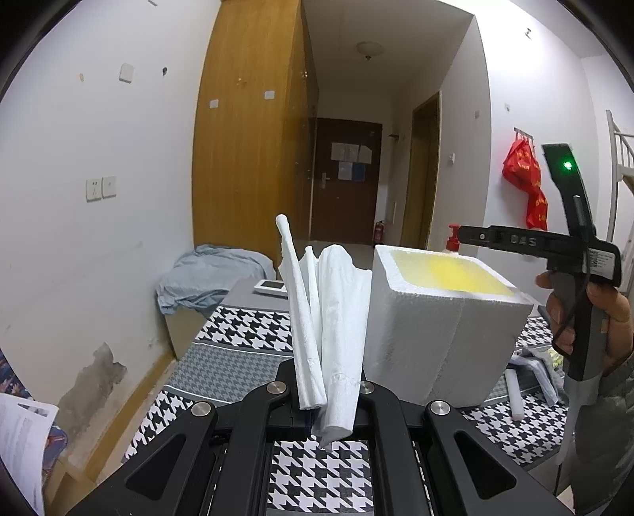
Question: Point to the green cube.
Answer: I can't tell, because I don't see any green cube.

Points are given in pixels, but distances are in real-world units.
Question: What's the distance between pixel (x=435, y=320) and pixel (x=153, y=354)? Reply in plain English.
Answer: Estimated: 1379 mm.

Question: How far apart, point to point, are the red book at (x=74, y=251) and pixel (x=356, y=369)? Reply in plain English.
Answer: This image doesn't seem to have a red book in it.

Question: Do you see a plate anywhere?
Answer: No

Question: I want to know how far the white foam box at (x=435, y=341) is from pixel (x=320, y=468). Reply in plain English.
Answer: I get 173 mm.

